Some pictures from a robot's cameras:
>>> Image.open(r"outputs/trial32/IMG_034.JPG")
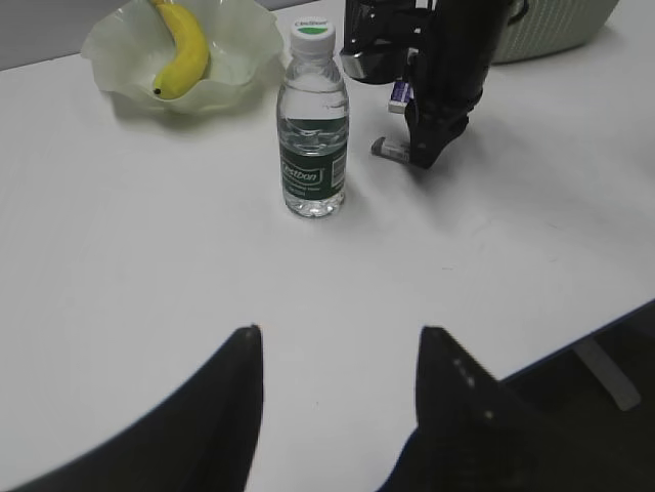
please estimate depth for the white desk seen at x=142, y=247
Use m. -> 0.434 meters
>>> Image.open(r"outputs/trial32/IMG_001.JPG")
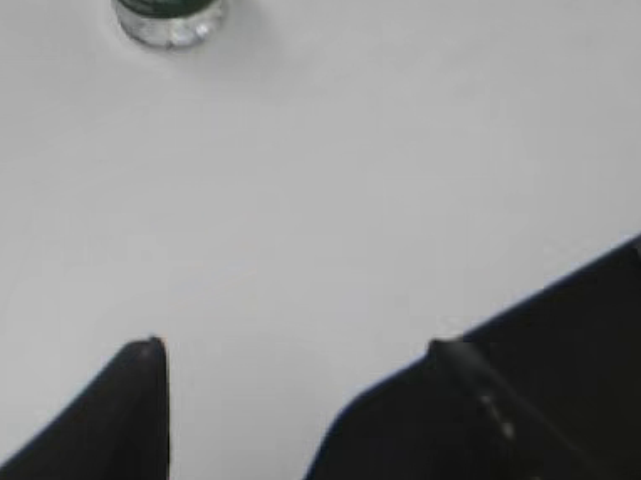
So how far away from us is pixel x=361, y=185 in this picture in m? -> 0.381 meters
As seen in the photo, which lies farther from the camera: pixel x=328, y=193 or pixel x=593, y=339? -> pixel x=593, y=339
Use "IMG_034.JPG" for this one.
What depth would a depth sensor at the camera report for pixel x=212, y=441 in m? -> 0.078 meters
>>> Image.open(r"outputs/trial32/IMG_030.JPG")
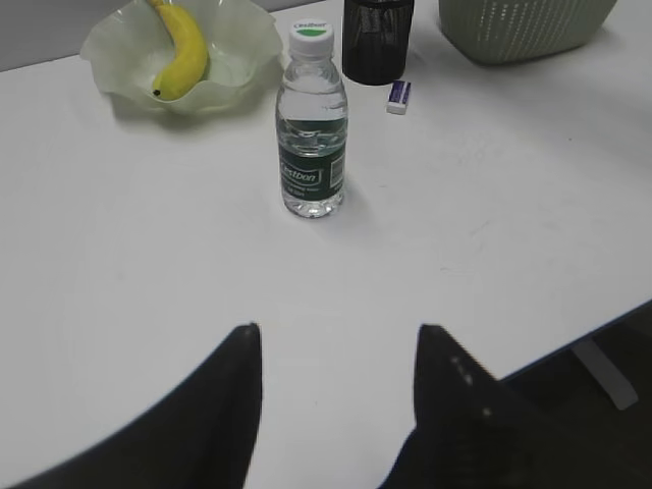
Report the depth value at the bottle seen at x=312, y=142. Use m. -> 0.381 meters
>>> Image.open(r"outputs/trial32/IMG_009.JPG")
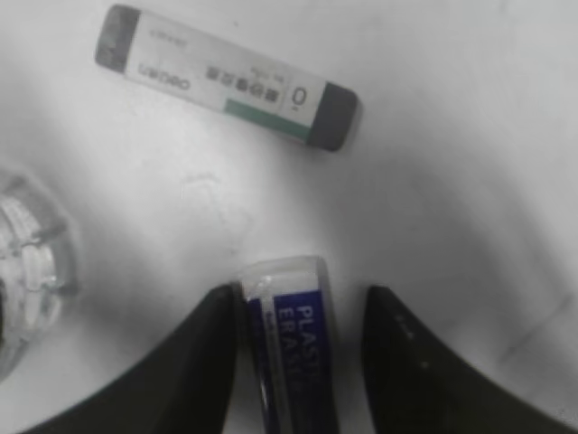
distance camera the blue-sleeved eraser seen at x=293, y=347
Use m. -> 0.112 meters
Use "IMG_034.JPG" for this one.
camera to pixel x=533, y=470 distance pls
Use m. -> 0.065 meters
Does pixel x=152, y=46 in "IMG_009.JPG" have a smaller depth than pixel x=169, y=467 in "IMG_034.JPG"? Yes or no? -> no
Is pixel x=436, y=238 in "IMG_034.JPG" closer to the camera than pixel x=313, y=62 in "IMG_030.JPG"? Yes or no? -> no
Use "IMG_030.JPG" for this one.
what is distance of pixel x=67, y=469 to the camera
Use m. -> 0.064 meters
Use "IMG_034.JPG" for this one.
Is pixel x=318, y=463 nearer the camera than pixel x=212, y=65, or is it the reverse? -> pixel x=318, y=463
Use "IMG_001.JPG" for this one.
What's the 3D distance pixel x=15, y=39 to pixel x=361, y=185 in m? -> 0.186 meters
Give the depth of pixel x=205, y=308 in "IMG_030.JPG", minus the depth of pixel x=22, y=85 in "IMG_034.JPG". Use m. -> -0.181 meters
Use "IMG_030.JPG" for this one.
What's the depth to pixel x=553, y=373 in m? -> 1.115 meters
